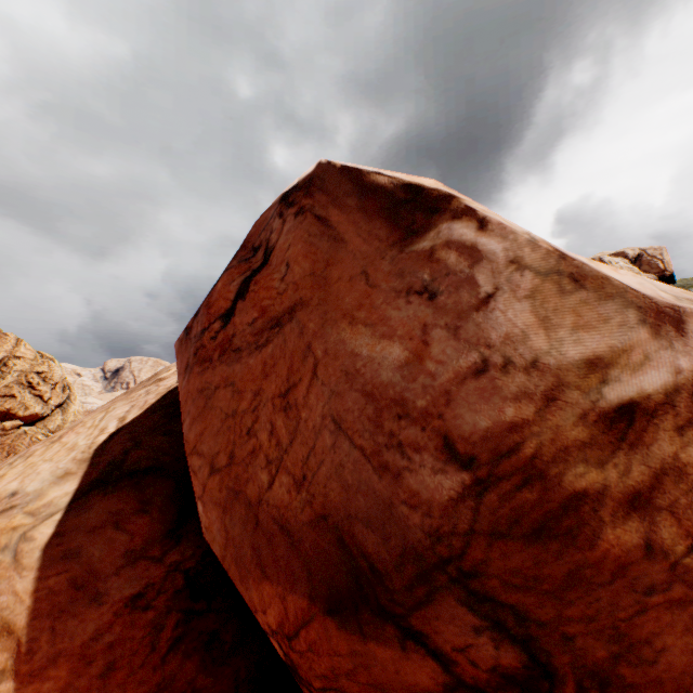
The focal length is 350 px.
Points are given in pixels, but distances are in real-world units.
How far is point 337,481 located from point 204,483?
3.67 metres

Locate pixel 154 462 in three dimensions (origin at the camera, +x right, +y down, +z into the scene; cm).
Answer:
(-491, 297, 884)

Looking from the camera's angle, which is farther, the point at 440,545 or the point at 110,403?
the point at 110,403

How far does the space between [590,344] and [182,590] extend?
383 inches

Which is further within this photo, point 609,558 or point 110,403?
point 110,403

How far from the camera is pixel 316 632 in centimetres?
498

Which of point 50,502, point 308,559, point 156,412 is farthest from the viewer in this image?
point 156,412

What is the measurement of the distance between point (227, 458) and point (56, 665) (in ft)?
17.9

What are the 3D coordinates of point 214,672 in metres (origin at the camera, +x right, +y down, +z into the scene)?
(-3.03, 7.51, 7.97)

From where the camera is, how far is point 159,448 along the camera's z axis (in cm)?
916

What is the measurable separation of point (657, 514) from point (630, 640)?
1.35 metres

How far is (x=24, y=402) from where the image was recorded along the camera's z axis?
161ft

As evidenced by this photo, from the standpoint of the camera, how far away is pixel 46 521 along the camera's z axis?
25.6ft

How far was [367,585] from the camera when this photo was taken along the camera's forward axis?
4359 millimetres

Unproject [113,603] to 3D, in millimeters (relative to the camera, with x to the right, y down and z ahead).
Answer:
(-4882, 5381, 7250)

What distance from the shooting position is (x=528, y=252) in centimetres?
439

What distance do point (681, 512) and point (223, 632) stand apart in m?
9.57

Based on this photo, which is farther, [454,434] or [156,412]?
[156,412]

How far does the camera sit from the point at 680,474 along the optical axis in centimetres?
343

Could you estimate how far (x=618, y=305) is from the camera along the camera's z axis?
151 inches

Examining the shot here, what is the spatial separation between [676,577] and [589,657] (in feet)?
4.08

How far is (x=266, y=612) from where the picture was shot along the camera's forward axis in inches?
227

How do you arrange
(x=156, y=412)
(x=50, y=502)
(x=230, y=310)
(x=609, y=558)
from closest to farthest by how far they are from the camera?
(x=609, y=558) → (x=230, y=310) → (x=50, y=502) → (x=156, y=412)
